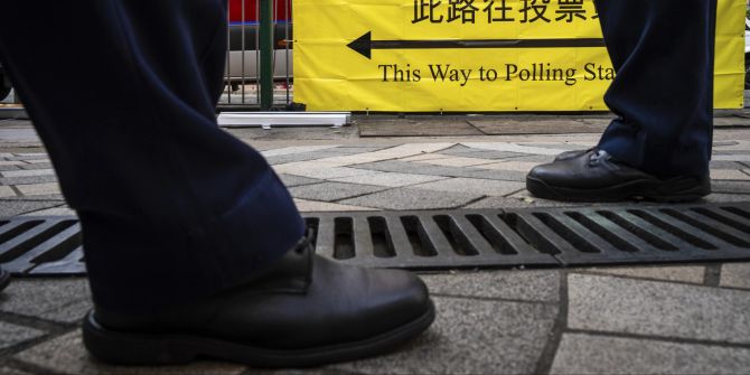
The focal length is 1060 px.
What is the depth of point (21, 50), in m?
0.837
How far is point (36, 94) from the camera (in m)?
0.847
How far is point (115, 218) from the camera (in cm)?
85.5
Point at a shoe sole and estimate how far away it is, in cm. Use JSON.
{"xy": [234, 352], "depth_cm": 89.1}
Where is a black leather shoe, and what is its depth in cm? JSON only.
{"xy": [274, 317], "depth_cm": 88.6}
